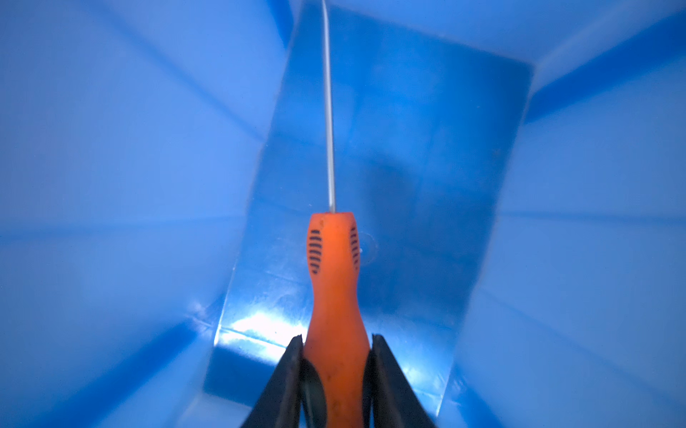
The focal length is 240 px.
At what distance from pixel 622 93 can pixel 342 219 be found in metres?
0.10

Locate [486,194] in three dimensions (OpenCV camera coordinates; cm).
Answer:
(7.8, -0.8, 12.6)

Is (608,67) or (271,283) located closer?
(608,67)

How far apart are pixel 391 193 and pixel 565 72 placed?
89 mm

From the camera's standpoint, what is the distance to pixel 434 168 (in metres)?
0.13

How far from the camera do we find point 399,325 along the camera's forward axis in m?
0.13

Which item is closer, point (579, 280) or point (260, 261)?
point (579, 280)

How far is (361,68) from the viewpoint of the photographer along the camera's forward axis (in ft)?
0.41

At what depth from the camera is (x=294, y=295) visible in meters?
0.13

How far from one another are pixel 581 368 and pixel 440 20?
0.455ft

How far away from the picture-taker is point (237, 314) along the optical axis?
130mm

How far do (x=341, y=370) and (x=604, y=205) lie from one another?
0.324 feet

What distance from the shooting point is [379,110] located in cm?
12.5

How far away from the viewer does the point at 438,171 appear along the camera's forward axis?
12.6 cm

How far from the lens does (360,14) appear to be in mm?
123

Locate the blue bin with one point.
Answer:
[112,186]

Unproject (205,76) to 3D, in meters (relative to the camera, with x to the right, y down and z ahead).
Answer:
(-0.039, -0.037, 0.071)

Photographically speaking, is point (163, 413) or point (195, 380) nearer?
point (163, 413)
